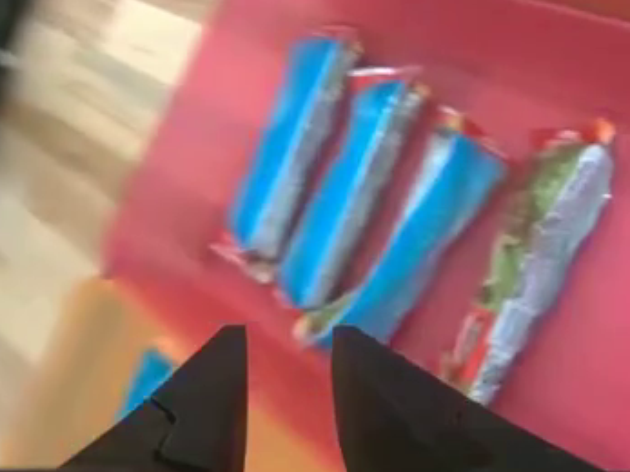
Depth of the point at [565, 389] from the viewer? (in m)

0.254 meters

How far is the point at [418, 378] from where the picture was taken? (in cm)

8.5 centimeters

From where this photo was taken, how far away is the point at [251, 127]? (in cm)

33.4 centimeters

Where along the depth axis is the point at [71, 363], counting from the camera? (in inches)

14.8 inches

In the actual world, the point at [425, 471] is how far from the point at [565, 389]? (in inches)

8.3 inches

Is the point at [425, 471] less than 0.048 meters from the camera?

No

